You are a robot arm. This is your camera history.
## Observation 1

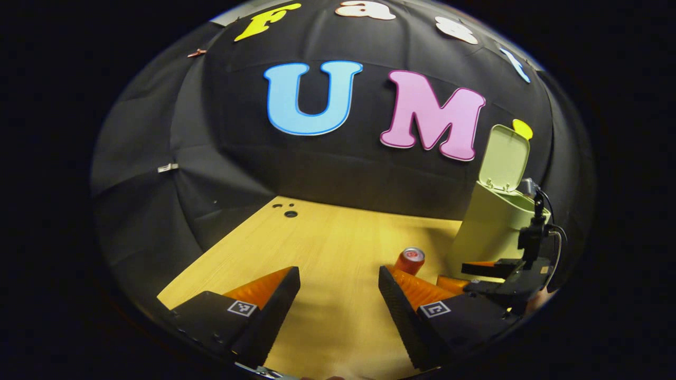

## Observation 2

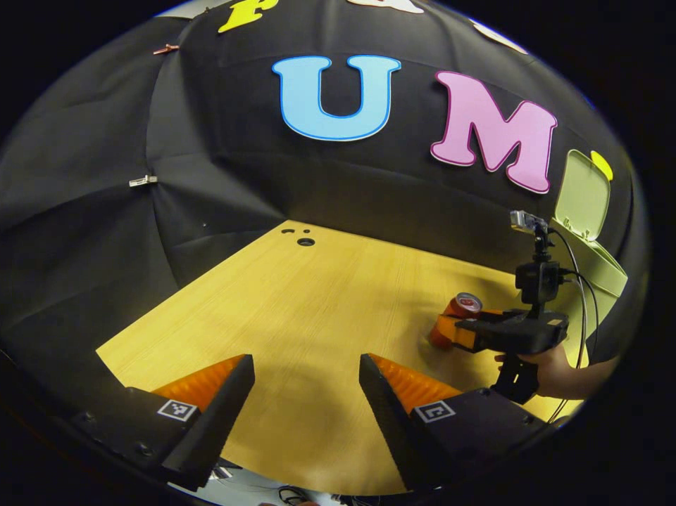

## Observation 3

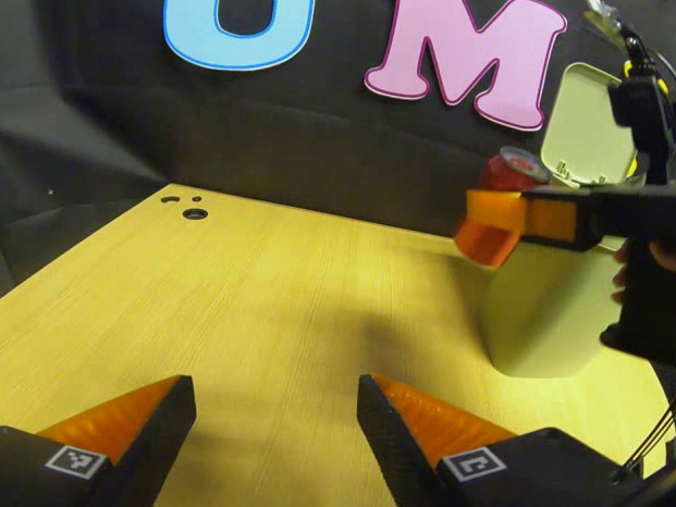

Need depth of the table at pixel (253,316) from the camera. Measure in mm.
472mm

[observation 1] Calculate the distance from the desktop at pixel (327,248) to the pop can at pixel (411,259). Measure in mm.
257mm

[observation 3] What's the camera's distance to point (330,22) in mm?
483mm

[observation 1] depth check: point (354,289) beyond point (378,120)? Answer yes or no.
no

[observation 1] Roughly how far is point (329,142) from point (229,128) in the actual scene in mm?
429mm

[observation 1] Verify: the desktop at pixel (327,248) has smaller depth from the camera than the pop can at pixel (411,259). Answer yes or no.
no

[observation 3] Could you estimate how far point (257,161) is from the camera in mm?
690mm

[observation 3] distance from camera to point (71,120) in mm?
567mm

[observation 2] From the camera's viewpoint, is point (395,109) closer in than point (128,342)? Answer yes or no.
no

